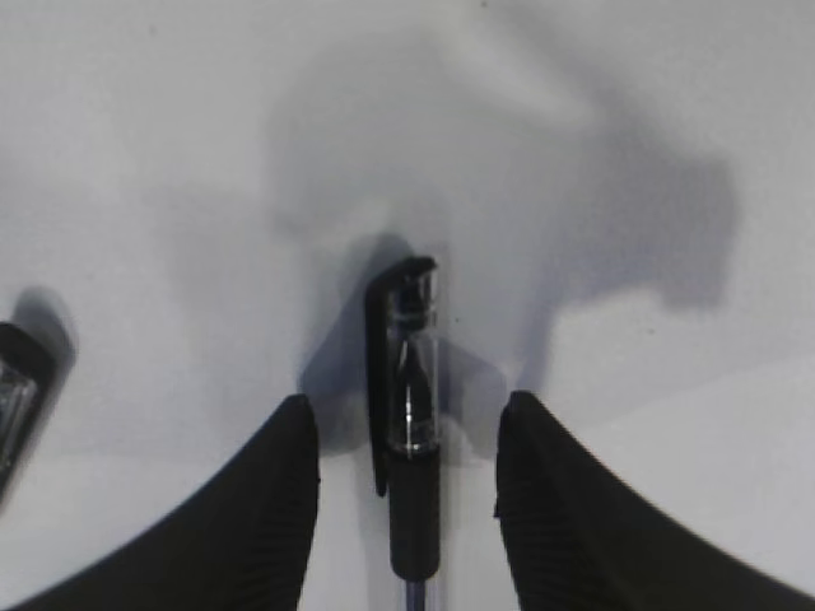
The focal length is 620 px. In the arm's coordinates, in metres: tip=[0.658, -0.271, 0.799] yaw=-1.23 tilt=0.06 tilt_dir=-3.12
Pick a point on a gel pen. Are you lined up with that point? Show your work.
Gel pen: at (410, 421)
Going straight down, the gripper lands at: (404, 412)
Gap right in the picture ~ 0.001 m
Gap up in the picture ~ 0.003 m
Picture right, in the arm's axes = (cos(yaw), sin(yaw)) = (cos(-1.23), sin(-1.23)) = (0.334, -0.942)
Picture up, in the arm's axes = (-sin(yaw), cos(yaw)) = (0.942, 0.334)
Move = gap right * picture right + gap up * picture up = 0.001 * (0.334, -0.942) + 0.003 * (0.942, 0.334) = (0.003, 0.000) m
Goal = tip + move = (0.658, -0.271) + (0.003, 0.000) = (0.661, -0.271) m
Length of the move = sqrt(0.003**2 + 0.000**2) = 0.003 m
Lined up (within 0.02 m)? 0.003 < 0.02, so yes
